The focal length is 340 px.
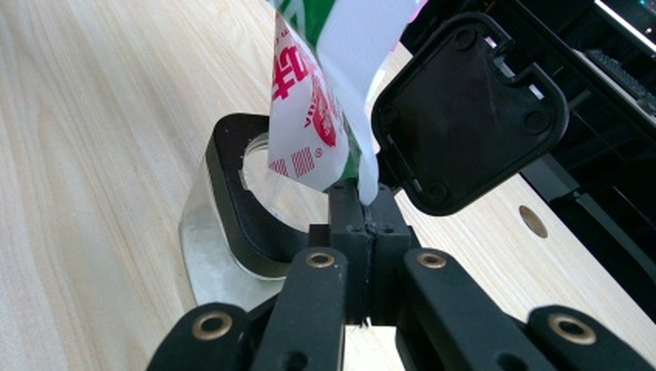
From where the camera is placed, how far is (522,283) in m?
0.338

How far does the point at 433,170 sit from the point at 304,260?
0.102 m

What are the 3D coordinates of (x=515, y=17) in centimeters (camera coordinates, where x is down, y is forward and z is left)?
(-51.8, 103.1, -58.3)

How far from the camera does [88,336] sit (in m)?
0.144

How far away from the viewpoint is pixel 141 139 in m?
0.214

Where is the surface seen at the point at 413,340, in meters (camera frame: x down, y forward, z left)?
(0.033, 0.071, -0.018)

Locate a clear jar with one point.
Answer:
[203, 254]

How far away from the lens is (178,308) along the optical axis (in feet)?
0.551

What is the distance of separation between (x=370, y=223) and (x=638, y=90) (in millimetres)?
1588

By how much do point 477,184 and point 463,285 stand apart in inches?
3.41

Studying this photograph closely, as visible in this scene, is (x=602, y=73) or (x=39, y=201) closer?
(x=39, y=201)

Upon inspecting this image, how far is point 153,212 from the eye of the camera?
190 millimetres

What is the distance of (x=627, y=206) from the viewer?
880 mm

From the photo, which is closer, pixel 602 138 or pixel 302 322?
pixel 302 322

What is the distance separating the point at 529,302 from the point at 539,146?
26.9 centimetres

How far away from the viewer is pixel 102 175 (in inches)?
7.41

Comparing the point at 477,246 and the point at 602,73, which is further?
the point at 602,73

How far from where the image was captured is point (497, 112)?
0.439 feet
